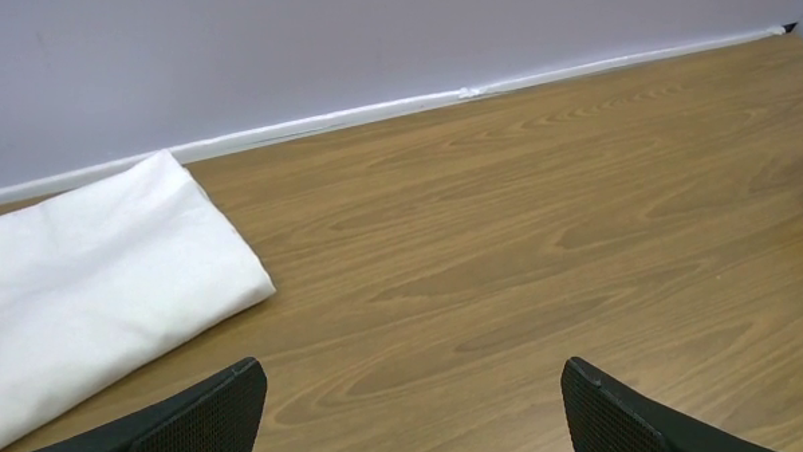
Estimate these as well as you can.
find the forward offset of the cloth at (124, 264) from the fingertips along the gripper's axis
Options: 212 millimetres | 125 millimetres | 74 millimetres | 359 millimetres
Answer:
212 millimetres
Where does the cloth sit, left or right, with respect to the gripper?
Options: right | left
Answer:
left
